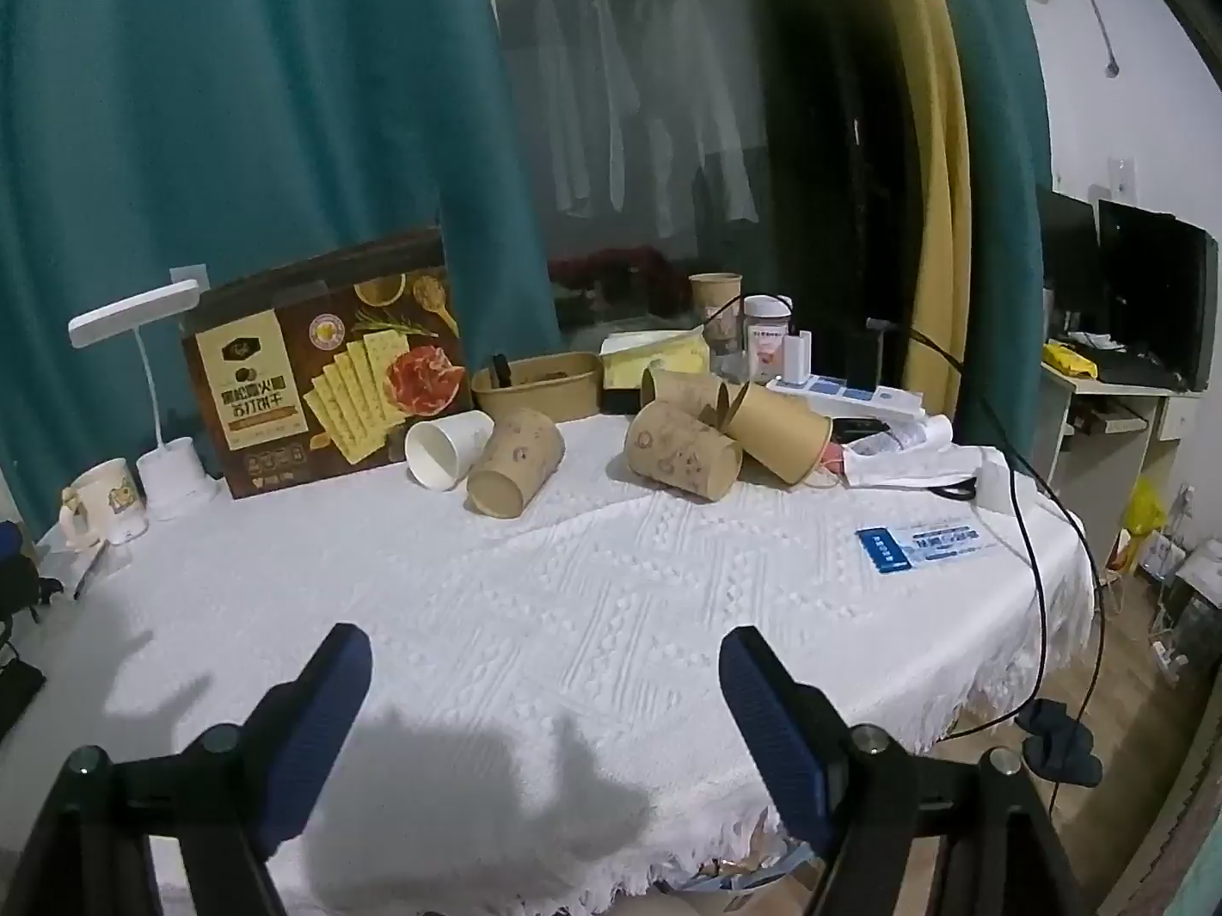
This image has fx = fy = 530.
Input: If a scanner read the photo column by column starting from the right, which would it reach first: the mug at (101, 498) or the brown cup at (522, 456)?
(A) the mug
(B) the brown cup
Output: (B) the brown cup
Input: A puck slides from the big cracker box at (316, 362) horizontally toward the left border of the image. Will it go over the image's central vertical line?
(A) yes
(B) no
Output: (B) no
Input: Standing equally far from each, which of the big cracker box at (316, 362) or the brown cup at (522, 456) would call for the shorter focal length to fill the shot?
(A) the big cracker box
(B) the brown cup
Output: (A) the big cracker box
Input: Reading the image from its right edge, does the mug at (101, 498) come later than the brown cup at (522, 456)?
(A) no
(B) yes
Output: (B) yes
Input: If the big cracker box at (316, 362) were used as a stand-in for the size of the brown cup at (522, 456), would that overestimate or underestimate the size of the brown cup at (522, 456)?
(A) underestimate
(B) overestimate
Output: (B) overestimate
